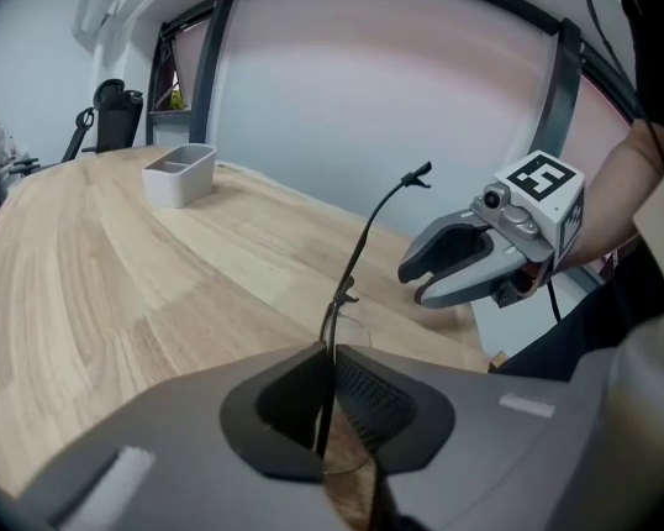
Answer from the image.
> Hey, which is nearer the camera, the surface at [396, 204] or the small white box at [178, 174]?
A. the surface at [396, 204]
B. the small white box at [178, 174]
B
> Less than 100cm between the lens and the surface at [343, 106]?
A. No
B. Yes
B
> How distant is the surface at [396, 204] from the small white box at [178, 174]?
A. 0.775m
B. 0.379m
A
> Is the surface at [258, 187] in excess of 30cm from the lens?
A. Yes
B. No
A
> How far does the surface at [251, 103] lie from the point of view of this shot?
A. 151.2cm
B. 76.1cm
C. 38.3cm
B
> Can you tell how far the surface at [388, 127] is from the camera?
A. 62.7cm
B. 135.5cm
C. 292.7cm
A
